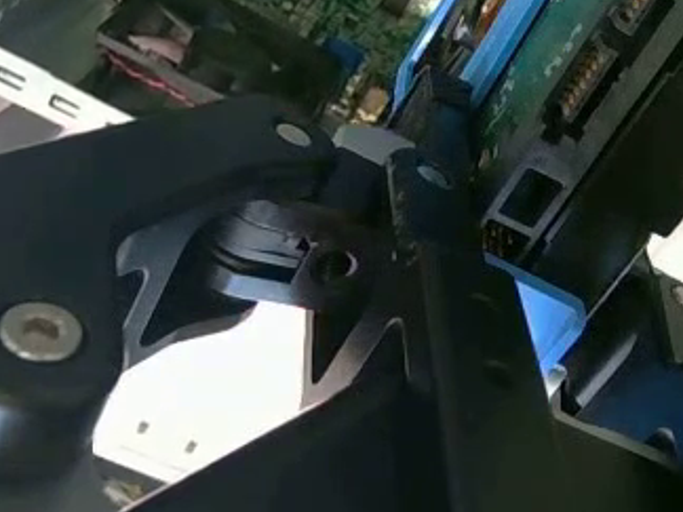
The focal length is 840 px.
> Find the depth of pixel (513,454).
~7.5 centimetres
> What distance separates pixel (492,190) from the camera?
~12.7 centimetres
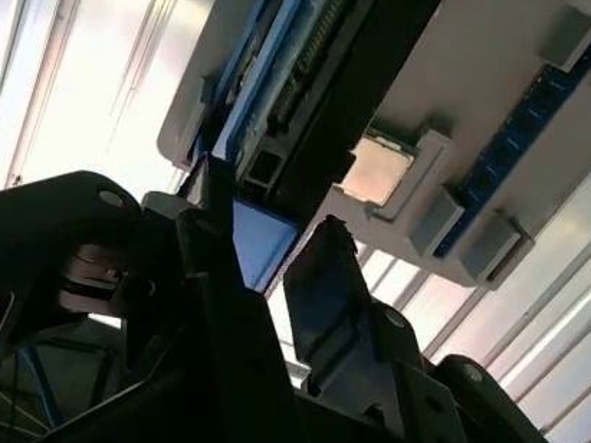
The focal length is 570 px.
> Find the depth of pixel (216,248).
~11.0 centimetres
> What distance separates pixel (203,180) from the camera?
~14.1 centimetres
